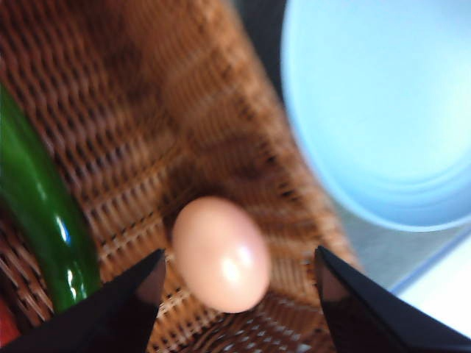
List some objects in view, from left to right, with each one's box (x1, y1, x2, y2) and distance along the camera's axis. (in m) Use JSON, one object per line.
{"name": "brown wicker basket", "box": [0, 0, 355, 352], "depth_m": 0.180}
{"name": "red vegetable", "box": [0, 299, 20, 348], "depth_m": 0.142}
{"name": "brown egg", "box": [172, 196, 271, 313], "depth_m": 0.153}
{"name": "light blue bowl", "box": [281, 0, 471, 231], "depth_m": 0.240}
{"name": "white object", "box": [393, 230, 471, 338], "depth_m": 0.265}

